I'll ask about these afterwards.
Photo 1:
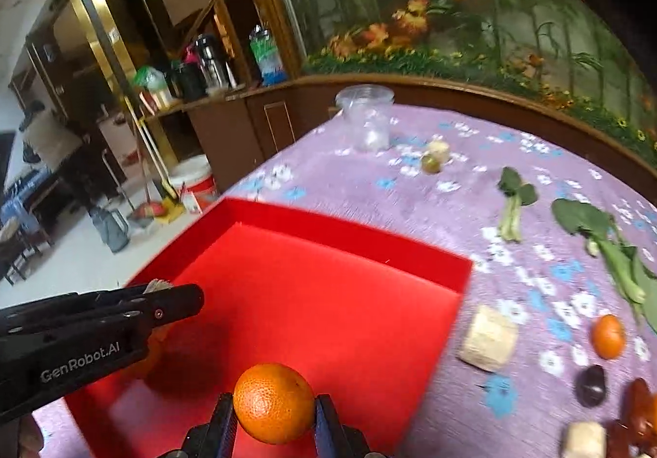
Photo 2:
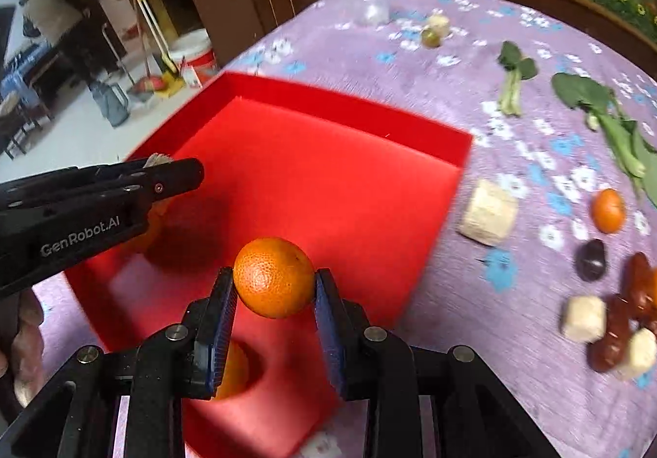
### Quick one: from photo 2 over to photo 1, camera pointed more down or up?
Up.

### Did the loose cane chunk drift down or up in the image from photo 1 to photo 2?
Up.

